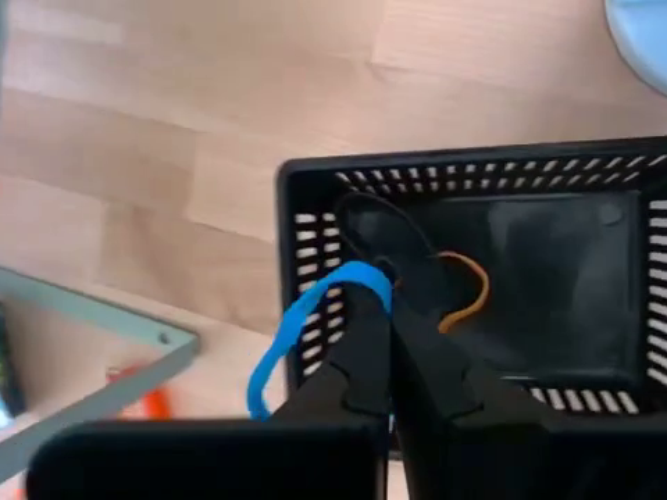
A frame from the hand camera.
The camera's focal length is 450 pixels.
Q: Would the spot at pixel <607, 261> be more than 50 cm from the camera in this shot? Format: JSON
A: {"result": false}
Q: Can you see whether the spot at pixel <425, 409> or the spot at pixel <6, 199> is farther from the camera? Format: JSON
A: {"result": "spot at pixel <6, 199>"}
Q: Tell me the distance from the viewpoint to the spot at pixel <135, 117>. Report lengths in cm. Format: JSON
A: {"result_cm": 24.2}
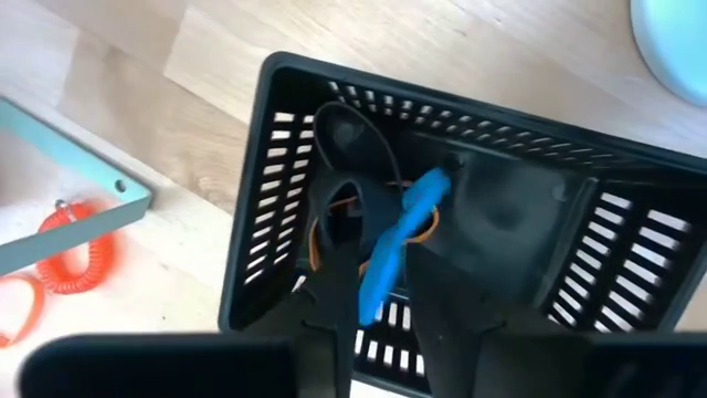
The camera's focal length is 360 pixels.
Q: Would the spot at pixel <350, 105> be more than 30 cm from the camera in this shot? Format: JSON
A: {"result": false}
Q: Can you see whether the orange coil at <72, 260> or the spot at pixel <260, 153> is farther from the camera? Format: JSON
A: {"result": "orange coil at <72, 260>"}
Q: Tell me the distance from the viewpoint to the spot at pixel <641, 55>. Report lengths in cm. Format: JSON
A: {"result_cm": 14.9}
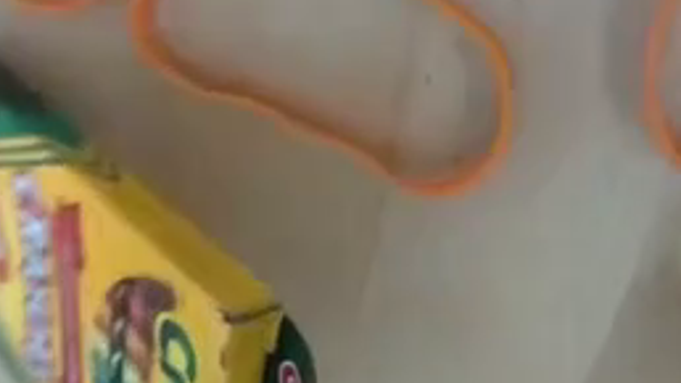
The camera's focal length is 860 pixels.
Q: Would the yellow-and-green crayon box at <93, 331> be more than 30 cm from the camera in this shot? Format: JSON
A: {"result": false}
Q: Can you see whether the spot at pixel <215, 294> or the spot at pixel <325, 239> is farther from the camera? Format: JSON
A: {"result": "spot at pixel <325, 239>"}
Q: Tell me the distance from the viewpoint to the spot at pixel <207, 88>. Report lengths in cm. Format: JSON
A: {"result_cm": 16.7}
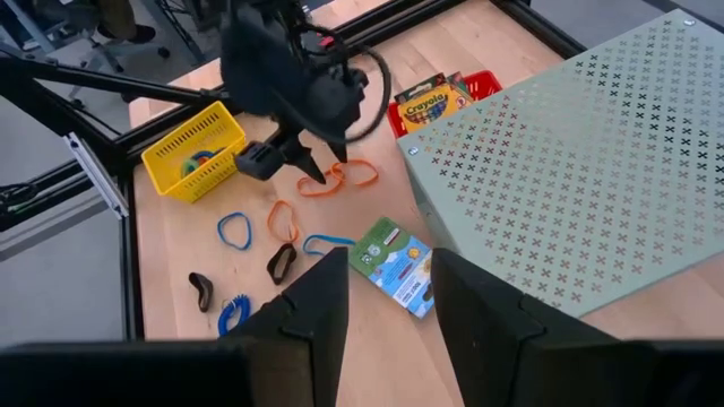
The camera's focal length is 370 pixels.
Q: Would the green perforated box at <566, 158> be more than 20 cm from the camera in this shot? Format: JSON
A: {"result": true}
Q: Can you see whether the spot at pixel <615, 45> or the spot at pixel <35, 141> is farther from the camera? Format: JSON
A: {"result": "spot at pixel <35, 141>"}
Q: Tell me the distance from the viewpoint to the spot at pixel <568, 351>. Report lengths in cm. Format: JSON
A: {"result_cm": 5.0}
